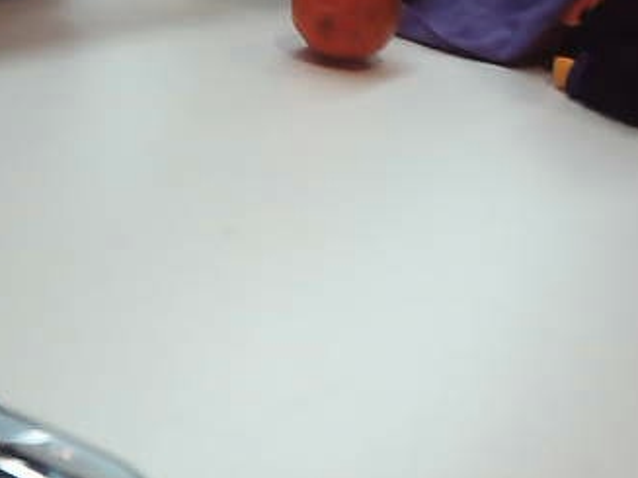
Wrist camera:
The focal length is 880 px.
What's the camera's distance to the orange ball at pixel (x=344, y=2)? No need to be exact. Use a full sentence.
Along the camera's viewing axis, the orange ball at pixel (x=344, y=2) is 620 mm out.
Tell me the distance from the viewpoint to the point at (x=367, y=164). No need to be exact. Use a full sentence.
Seen from the camera, the point at (x=367, y=164) lies at a depth of 498 mm.
What's the distance between the orange ball at pixel (x=344, y=2) and the point at (x=367, y=164)? No need to be exact. Use a full sentence.
From the orange ball at pixel (x=344, y=2) to the point at (x=367, y=164) it is 169 mm.
I'd like the distance from the camera to the point at (x=416, y=51). No need to be exact. Use a full sentence.
In this image, the depth of the point at (x=416, y=51) is roughly 710 mm.
Between the point at (x=28, y=426) and the point at (x=504, y=240), which is at greater depth? Use a full sentence.
Between the point at (x=28, y=426) and the point at (x=504, y=240), the more distant from the lens is the point at (x=504, y=240).
